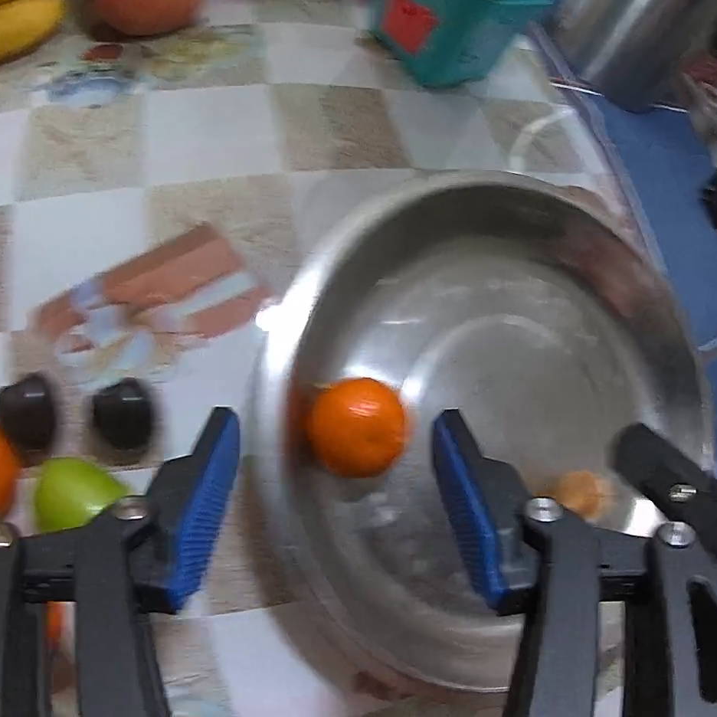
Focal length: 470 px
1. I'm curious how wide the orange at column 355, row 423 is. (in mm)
~34 millimetres.
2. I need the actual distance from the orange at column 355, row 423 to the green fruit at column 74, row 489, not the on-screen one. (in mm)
~95 millimetres.
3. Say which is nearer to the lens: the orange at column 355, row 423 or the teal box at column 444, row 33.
The orange.
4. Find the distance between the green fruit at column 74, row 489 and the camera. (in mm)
~122 millimetres.
